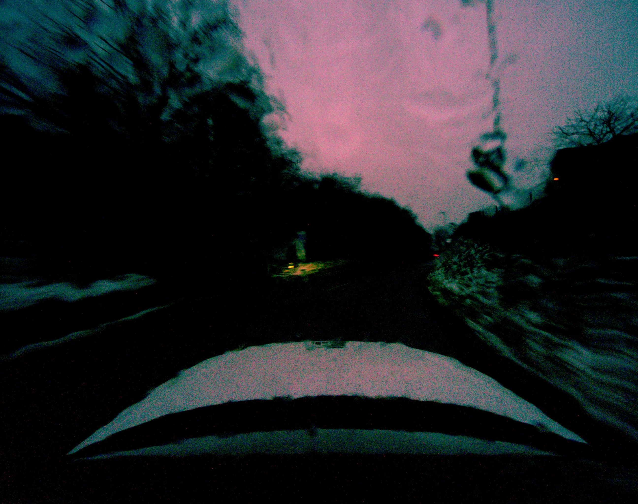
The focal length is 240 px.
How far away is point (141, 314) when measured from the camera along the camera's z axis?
19.5ft

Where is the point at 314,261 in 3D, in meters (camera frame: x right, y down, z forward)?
(-0.68, 0.81, 17.64)

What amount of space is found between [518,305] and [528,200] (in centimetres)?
1061

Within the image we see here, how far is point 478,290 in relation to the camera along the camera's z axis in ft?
21.3

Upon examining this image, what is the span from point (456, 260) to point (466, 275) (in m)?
4.99

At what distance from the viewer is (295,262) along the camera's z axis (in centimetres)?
1500

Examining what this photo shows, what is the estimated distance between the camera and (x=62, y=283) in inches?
236

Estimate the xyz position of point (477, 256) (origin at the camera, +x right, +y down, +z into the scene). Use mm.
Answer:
(6882, 263, 10662)

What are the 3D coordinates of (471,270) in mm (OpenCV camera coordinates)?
(5583, 723, 8974)

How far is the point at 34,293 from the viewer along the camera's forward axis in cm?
513

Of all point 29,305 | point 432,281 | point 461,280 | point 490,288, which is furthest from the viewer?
point 432,281

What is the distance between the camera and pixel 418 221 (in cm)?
4941

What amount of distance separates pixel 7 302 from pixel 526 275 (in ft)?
36.1

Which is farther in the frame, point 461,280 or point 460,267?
point 460,267

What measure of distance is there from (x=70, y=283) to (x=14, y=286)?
3.45 ft

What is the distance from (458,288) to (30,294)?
10.5 metres

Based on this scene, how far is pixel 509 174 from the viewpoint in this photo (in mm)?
5995

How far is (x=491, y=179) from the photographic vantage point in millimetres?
5796

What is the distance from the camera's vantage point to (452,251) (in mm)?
19014

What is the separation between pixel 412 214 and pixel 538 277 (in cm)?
4212

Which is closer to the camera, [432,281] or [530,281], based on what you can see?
[530,281]

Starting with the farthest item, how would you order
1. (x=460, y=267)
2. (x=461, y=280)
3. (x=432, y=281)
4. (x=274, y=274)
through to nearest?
(x=274, y=274) → (x=460, y=267) → (x=432, y=281) → (x=461, y=280)

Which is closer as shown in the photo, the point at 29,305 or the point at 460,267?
the point at 29,305
